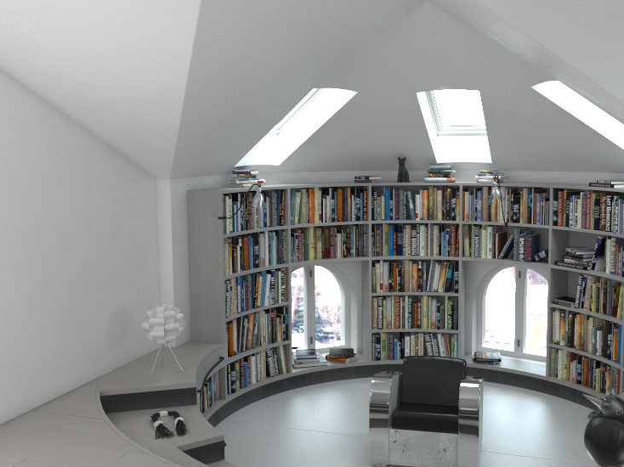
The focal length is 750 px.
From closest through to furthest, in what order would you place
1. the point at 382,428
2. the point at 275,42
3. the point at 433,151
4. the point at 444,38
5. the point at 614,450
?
the point at 614,450
the point at 275,42
the point at 382,428
the point at 444,38
the point at 433,151

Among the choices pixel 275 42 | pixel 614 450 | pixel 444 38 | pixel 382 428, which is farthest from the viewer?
pixel 444 38

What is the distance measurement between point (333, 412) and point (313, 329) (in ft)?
14.5

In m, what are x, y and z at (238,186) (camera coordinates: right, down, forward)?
(-0.69, -0.44, 7.09)

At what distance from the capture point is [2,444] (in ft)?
14.9

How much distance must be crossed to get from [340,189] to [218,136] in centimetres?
194

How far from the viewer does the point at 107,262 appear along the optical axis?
19.3ft

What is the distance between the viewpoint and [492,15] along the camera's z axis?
374 cm

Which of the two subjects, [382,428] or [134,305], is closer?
[382,428]

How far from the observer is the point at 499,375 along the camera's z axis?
7.68 metres

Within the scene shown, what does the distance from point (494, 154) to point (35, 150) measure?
4442 millimetres

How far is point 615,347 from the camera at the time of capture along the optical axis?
6.62 m

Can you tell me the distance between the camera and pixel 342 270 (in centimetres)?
812

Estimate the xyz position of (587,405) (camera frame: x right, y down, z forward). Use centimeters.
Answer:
(256, 160, 695)

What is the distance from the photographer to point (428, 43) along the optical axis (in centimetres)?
621

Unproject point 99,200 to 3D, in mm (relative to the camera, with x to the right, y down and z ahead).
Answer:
(-1608, -249, 5767)

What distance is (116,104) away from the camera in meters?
5.08

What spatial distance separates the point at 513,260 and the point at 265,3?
4299 mm

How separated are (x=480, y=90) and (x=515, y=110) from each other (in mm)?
384

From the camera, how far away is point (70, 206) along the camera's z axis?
544 centimetres

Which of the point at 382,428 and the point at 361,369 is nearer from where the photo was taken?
the point at 382,428

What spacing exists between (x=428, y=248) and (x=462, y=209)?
0.60 m

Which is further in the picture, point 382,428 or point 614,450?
point 382,428
